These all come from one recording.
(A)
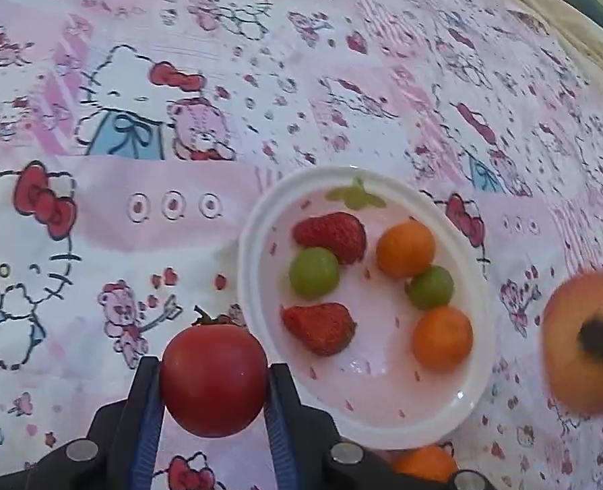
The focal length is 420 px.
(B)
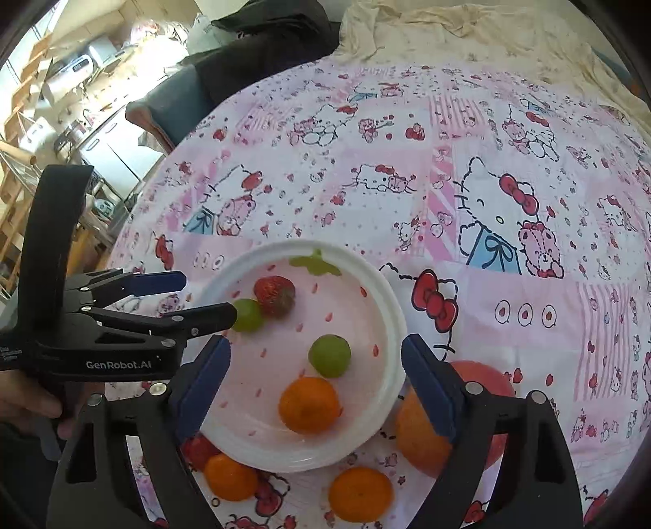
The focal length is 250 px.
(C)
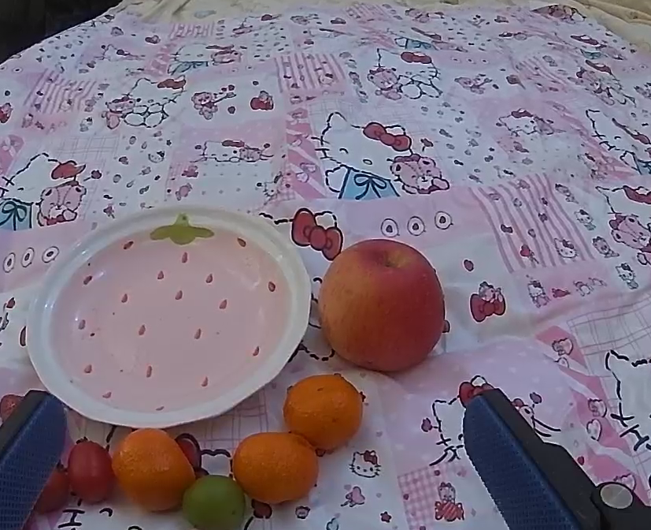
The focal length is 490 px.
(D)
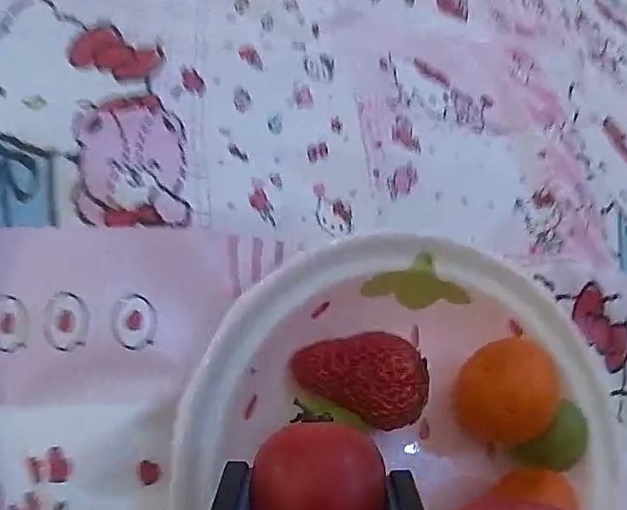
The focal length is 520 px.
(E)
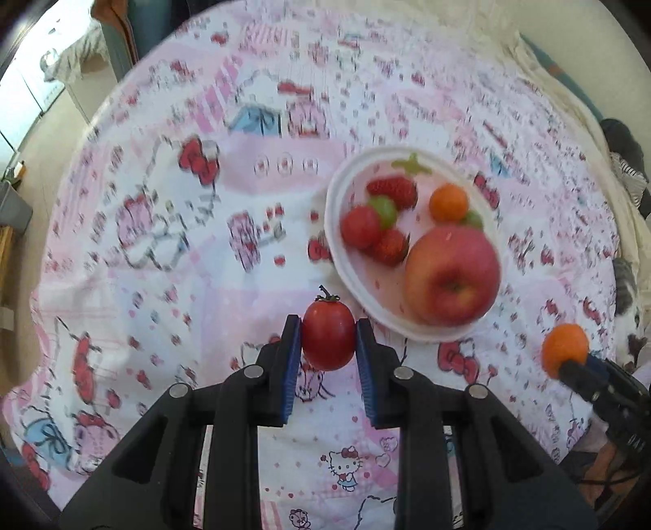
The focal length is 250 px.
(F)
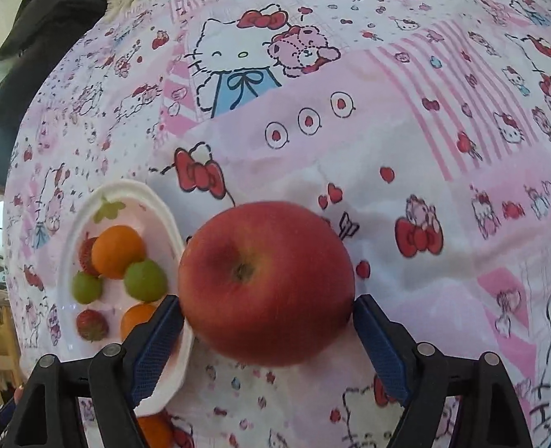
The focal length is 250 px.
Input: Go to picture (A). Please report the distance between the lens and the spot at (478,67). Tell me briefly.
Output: Somewhere near 52 cm.
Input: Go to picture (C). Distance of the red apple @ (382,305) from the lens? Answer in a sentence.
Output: It's 28 cm away.
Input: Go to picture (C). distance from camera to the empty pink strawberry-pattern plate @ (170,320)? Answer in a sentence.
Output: That's 33 cm.
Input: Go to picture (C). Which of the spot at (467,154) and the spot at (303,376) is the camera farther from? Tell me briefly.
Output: Probably the spot at (467,154).
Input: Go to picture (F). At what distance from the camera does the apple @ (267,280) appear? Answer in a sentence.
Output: The camera is 9 cm from the apple @ (267,280).
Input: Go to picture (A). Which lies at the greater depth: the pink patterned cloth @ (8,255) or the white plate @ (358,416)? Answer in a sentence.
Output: I think the white plate.
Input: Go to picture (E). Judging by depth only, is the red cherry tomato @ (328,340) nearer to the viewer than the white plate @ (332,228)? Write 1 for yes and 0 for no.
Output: 1
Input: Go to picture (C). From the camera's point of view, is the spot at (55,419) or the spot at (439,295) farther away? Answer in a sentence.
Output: It's the spot at (439,295).
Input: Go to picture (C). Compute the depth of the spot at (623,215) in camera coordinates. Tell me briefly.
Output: Estimated at 38 cm.
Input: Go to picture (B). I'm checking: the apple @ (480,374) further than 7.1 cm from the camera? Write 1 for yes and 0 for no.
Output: 1
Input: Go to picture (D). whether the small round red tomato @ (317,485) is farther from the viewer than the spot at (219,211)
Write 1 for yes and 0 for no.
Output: 0
